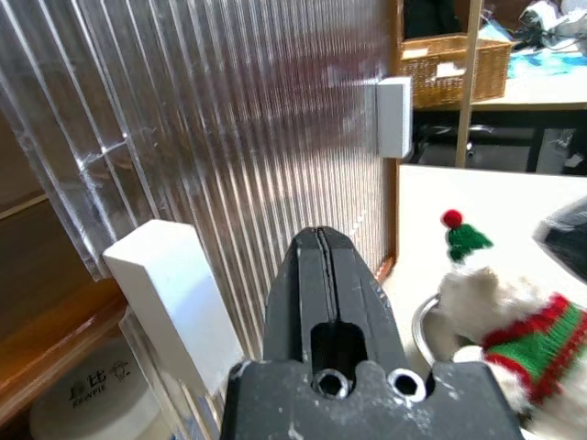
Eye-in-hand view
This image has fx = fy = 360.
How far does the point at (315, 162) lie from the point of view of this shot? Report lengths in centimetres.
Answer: 21.0 centimetres from the camera.
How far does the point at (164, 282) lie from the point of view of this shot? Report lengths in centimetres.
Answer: 9.4 centimetres from the camera.
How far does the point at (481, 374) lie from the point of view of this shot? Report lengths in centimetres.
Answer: 6.2 centimetres from the camera.
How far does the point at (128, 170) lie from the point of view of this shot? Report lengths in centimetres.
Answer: 10.7 centimetres from the camera.
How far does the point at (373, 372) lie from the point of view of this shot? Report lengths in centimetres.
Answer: 6.1 centimetres from the camera.
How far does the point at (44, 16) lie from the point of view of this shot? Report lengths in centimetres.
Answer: 8.5 centimetres from the camera.
